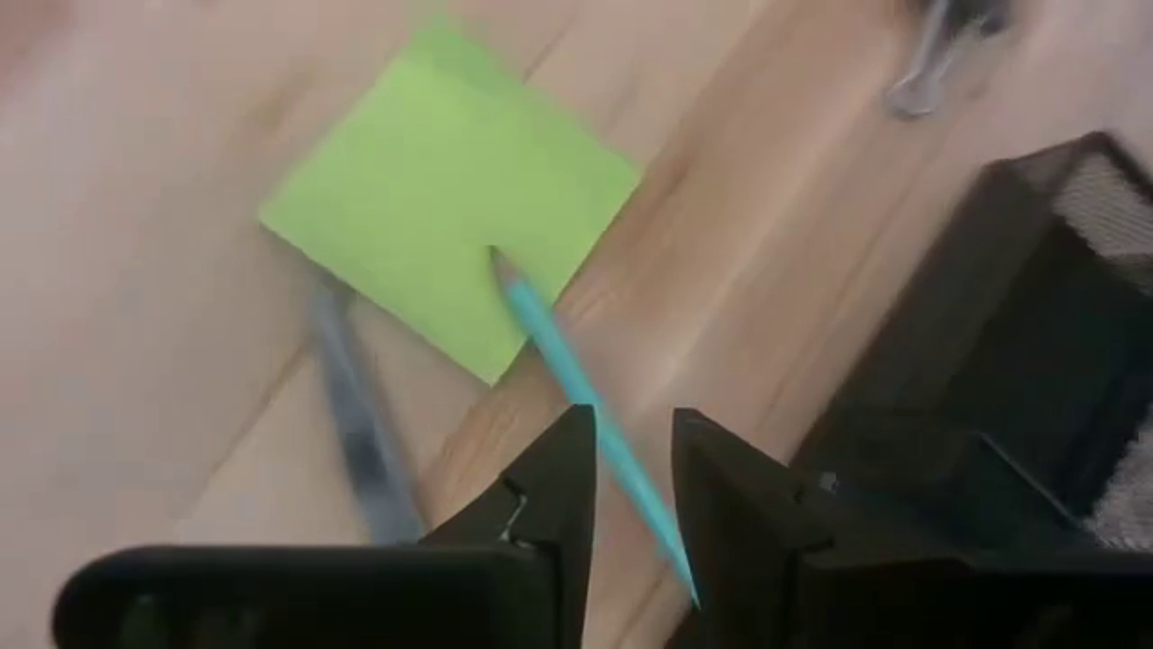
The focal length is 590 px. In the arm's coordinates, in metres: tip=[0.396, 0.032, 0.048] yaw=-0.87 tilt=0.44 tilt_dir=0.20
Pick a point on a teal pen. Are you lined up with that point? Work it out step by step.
Teal pen: pixel (577, 390)
Going straight down, the gripper lands at: (569, 397)
Error right in the image ≈ 0.002 m
Error up in the image ≈ 0.002 m
Image right, in the arm's axes = (cos(yaw), sin(yaw)) = (cos(-0.87), sin(-0.87)) = (0.645, -0.764)
Image up, in the arm's axes = (-sin(yaw), cos(yaw)) = (0.764, 0.645)
Move = error right × image right + error up × image up = 0.002 × (0.645, -0.764) + 0.002 × (0.764, 0.645) = (0.003, 0.000) m
Target = tip + move = (0.396, 0.032) + (0.003, 0.000) = (0.399, 0.032) m
Distance to move = √(0.003² + 0.000²) = 0.003 m
Lined up (within 0.02 m)? 0.003 < 0.02, so yes
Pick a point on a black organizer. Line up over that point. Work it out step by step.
Black organizer: pixel (1009, 361)
Going straight down, the gripper lands at: (569, 397)
Error right in the image ≈ 0.157 m
Error up in the image ≈ 0.010 m
Image right, in the arm's axes = (cos(yaw), sin(yaw)) = (cos(-0.87), sin(-0.87)) = (0.645, -0.764)
Image up, in the arm's axes = (-sin(yaw), cos(yaw)) = (0.764, 0.645)
Move = error right × image right + error up × image up = 0.157 × (0.645, -0.764) + 0.010 × (0.764, 0.645) = (0.109, -0.113) m
Target = tip + move = (0.396, 0.032) + (0.109, -0.113) = (0.505, -0.081) m
Distance to move = √(0.109² + (-0.113)²) = 0.157 m
Lined up to begin with (within 0.02 m)? 0.157 ≥ 0.02, so no
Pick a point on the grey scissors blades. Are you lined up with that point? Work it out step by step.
Grey scissors blades: pixel (352, 433)
Going straight down, the gripper lands at: (569, 397)
Error right in the image ≈ -0.059 m
Error up in the image ≈ -0.009 m
Image right, in the arm's axes = (cos(yaw), sin(yaw)) = (cos(-0.87), sin(-0.87)) = (0.645, -0.764)
Image up, in the arm's axes = (-sin(yaw), cos(yaw)) = (0.764, 0.645)
Move = error right × image right + error up × image up = -0.059 × (0.645, -0.764) + (-0.009) × (0.764, 0.645) = (-0.045, 0.039) m
Target = tip + move = (0.396, 0.032) + (-0.045, 0.039) = (0.351, 0.071) m
Distance to move = √((-0.045)² + 0.039²) = 0.060 m
Lined up (within 0.02 m)? 0.060 ≥ 0.02, so no
